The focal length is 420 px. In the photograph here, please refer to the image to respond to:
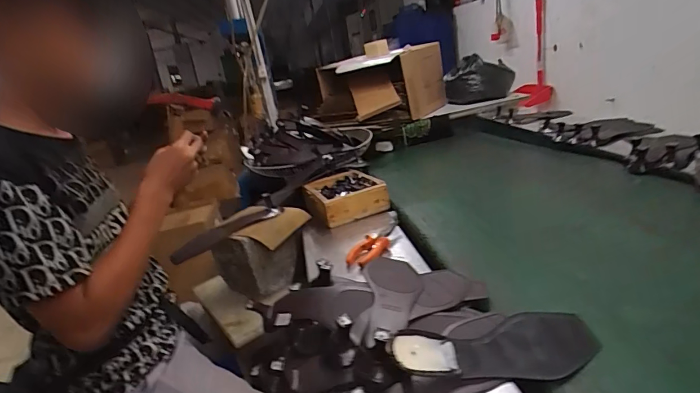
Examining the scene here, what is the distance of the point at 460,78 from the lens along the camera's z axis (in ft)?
6.29

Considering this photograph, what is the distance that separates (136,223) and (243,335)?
0.985ft

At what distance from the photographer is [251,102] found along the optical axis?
6.617 feet

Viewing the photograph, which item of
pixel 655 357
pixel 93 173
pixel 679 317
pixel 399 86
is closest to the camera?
pixel 655 357

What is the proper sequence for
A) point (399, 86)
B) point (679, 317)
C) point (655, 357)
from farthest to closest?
point (399, 86)
point (679, 317)
point (655, 357)

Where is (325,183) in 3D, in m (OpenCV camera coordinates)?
(-0.062, -0.034, 1.067)

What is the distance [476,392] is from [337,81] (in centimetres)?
164.3

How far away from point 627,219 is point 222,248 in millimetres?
787

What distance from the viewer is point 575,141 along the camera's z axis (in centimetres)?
116.5

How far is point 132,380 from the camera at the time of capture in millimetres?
703

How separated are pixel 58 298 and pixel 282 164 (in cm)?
73.5

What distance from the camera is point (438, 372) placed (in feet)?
1.41

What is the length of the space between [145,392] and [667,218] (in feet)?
3.09

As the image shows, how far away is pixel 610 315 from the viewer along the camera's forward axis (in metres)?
0.53

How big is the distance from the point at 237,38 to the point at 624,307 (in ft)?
6.14

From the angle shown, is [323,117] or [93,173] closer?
[93,173]

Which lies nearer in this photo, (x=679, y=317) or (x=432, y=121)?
(x=679, y=317)

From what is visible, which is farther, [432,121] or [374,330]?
[432,121]

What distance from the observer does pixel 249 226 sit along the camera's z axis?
910mm

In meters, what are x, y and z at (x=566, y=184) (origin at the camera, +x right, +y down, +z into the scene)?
(0.468, -0.026, 0.910)

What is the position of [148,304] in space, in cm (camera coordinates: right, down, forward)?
(-36.7, 19.7, 76.6)

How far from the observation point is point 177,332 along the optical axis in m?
0.81

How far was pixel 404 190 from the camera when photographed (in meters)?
1.22
